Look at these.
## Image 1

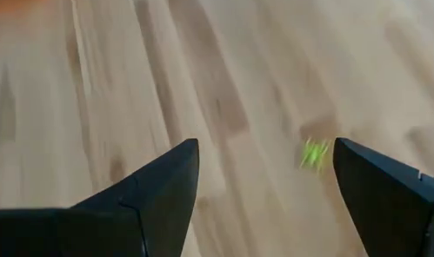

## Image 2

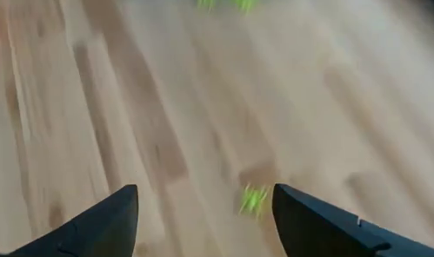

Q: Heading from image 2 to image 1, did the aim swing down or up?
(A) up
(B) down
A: B
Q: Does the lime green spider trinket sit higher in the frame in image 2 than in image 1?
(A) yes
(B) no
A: B
